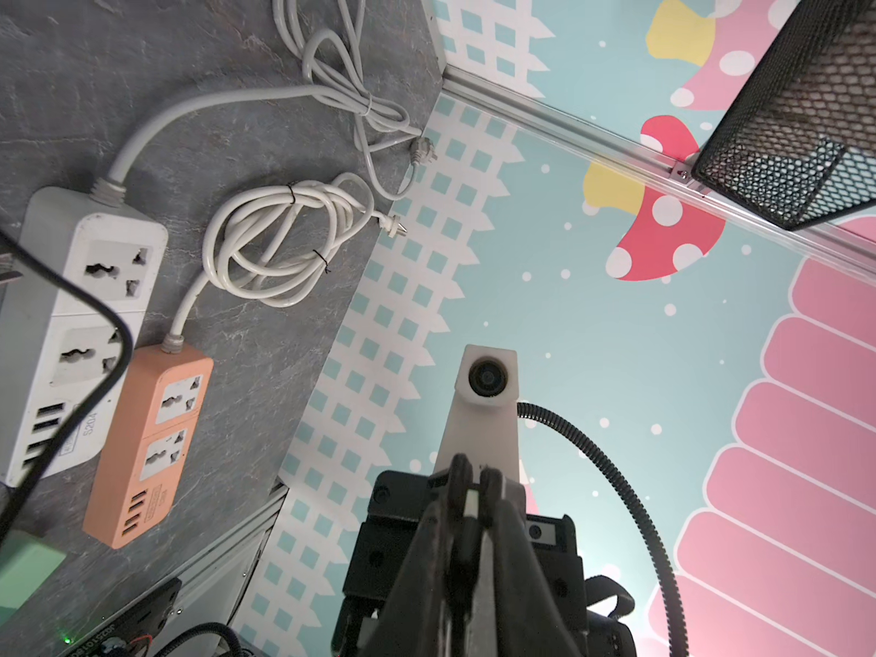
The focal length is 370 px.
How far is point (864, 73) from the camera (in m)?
0.16
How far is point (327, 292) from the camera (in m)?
0.51
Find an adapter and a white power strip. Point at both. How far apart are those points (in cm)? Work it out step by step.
Adapter: at (165, 381), depth ≈ 27.5 cm
White power strip: at (55, 345), depth ≈ 19.8 cm
Gap across the image ≈ 3.1 cm
Depth gap = 27.5 - 19.8 = 7.7 cm
Straight-line distance = √(gap across the image² + depth gap²) = √(3.1² + 7.7²) = 8.3 cm
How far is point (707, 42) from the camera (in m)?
0.38
